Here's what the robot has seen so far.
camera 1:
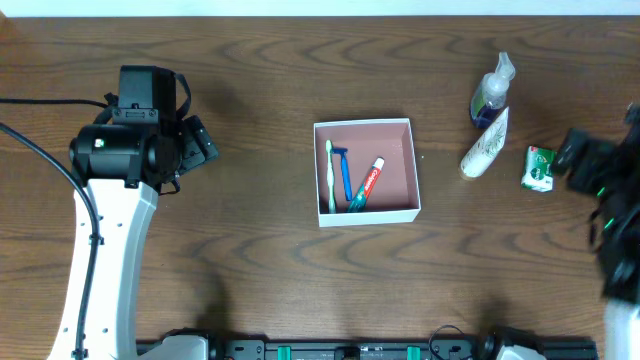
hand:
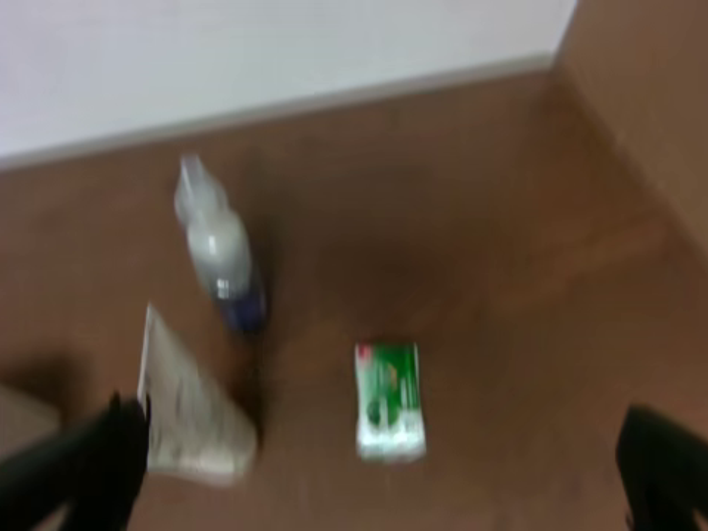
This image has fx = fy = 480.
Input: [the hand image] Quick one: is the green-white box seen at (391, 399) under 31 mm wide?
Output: No
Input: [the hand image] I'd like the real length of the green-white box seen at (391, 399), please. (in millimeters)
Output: ~99 mm
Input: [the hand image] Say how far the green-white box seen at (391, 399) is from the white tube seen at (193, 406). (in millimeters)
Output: ~180 mm
